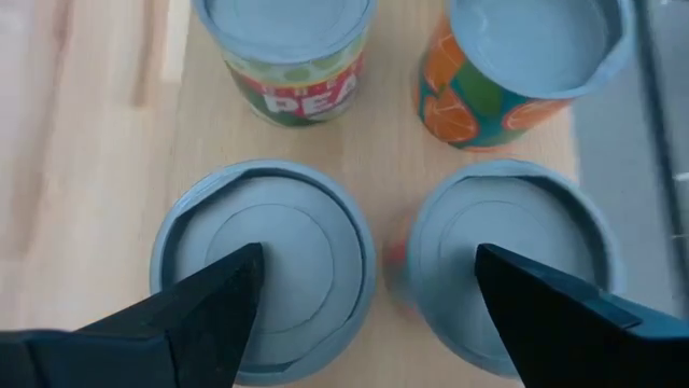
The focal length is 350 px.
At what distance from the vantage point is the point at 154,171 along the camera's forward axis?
31.3 cm

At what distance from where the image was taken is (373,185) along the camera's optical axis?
165 millimetres

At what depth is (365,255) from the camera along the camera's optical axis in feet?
0.338

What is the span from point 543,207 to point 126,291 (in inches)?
12.42

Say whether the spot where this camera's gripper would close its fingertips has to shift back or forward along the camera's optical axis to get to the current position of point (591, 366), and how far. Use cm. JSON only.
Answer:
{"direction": "back", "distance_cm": 4.5}

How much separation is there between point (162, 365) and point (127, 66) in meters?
0.359

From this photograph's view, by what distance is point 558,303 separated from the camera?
7.2cm

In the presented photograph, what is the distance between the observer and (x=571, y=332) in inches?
2.72

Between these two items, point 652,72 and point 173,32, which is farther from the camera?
point 652,72

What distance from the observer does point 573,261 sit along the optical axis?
10.9cm

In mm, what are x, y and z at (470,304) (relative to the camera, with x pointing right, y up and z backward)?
(40, -33, -108)

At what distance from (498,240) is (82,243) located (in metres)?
0.333

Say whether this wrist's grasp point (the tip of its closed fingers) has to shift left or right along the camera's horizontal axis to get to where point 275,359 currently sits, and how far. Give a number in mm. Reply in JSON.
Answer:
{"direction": "left", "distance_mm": 30}

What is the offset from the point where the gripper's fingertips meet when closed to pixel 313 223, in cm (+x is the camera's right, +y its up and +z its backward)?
(-1.9, 1.0, 0.3)

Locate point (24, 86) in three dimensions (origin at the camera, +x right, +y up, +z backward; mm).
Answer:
(-296, 102, -324)

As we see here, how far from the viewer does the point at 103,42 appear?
33.5 centimetres

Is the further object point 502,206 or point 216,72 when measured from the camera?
point 216,72

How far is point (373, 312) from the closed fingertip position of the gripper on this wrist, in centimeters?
5.5

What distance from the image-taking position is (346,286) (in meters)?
0.104

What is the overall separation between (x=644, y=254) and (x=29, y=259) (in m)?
1.594

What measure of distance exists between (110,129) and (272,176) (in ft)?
0.951

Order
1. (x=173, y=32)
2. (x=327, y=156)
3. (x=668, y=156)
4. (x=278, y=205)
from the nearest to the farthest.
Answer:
(x=278, y=205), (x=327, y=156), (x=173, y=32), (x=668, y=156)

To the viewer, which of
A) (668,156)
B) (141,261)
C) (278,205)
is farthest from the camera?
(668,156)

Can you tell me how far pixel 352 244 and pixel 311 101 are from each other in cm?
6.7

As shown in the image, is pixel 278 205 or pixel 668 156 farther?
pixel 668 156

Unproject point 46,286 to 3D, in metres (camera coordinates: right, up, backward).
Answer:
(-0.248, -0.076, -0.292)

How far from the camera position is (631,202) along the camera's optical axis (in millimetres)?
1226
